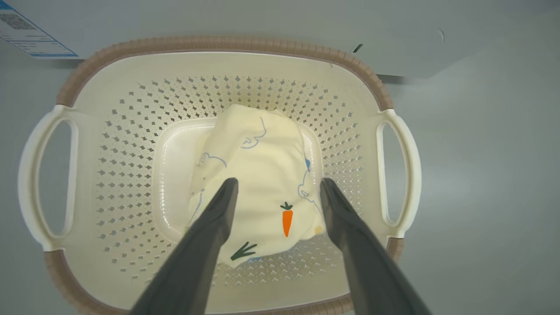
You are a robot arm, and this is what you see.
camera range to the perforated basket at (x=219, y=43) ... 17.6 centimeters
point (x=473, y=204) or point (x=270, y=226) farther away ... point (x=473, y=204)
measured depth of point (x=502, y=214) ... 36.1 centimeters
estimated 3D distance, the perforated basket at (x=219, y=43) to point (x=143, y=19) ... 8.3 centimeters
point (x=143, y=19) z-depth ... 19.2 centimeters
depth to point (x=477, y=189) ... 35.9 centimeters
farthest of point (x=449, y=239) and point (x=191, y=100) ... point (x=449, y=239)
